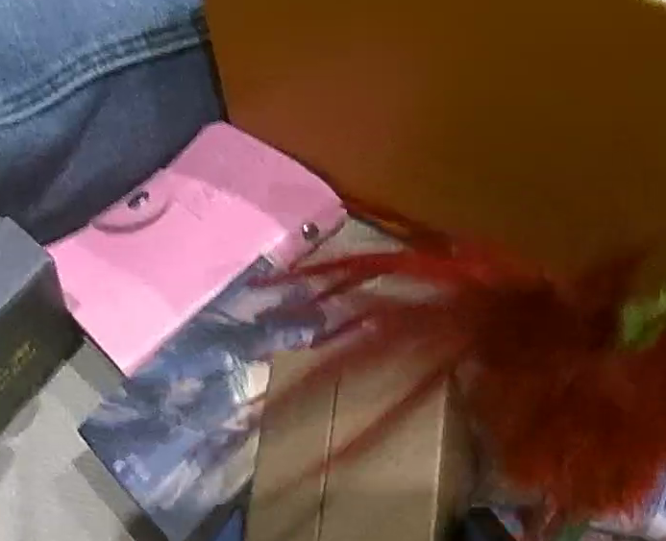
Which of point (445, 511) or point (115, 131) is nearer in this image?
point (445, 511)

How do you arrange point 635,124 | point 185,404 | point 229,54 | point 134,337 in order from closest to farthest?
point 635,124 → point 185,404 → point 134,337 → point 229,54

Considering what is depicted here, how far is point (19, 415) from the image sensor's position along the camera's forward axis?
25.1 cm

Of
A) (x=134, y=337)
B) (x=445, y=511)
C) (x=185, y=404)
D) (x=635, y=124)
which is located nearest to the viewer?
(x=445, y=511)

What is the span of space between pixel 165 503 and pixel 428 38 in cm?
14.9

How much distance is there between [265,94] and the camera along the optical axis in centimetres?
27.2

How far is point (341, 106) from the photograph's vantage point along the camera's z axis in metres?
0.24

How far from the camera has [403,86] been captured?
0.21 metres

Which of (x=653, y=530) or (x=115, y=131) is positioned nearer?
(x=653, y=530)

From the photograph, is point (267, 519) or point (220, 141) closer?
point (267, 519)

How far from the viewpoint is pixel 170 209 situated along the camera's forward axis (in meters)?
0.28

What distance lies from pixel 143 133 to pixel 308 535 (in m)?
0.21

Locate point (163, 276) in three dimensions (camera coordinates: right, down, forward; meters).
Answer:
(-0.060, 0.001, 0.251)

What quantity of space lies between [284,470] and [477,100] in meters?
0.12

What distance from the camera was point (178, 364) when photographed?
0.22m

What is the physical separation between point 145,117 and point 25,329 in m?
0.11

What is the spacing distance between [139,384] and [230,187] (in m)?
0.09

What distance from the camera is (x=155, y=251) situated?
261mm

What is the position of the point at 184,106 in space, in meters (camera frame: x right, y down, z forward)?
(-0.064, -0.071, 0.300)

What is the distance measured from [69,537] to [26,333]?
0.07m

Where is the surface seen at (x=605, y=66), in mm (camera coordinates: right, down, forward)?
(64, -50, 159)

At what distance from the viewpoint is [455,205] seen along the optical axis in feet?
0.77

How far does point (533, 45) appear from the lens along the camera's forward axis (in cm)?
17.1
